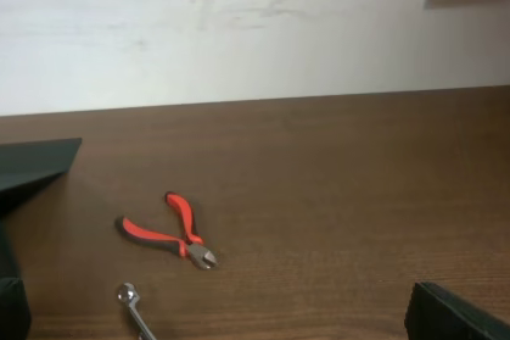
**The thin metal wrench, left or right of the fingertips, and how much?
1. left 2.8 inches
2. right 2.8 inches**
1

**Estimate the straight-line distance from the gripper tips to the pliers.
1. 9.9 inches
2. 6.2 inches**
1

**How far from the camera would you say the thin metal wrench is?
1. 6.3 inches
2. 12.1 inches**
2

